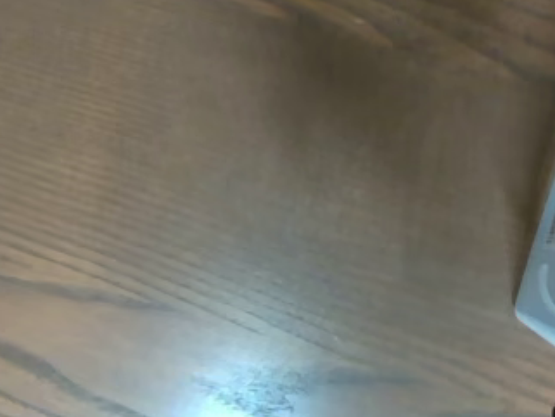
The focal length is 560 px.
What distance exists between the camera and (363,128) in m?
0.33

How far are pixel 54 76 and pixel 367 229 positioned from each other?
0.21m

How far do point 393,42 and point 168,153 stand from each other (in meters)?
0.15

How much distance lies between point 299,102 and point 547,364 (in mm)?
207

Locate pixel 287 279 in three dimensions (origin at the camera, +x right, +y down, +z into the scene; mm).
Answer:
(6, 41, 327)

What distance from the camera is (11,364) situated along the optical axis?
13.24 inches

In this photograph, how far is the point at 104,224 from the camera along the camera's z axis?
336 mm

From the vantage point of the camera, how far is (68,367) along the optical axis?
33.4cm

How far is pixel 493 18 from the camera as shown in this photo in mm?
325

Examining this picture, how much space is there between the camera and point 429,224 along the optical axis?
1.058 feet

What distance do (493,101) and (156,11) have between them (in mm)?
204

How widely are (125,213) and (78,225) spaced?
2.9cm

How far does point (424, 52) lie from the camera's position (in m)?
0.33

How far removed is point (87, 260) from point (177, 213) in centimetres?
6.1

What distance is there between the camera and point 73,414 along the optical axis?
332 mm

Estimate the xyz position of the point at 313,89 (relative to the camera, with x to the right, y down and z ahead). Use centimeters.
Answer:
(2.1, -6.9, 33.0)

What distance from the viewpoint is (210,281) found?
1.082 feet

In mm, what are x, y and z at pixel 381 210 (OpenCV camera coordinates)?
(60, 1, 325)
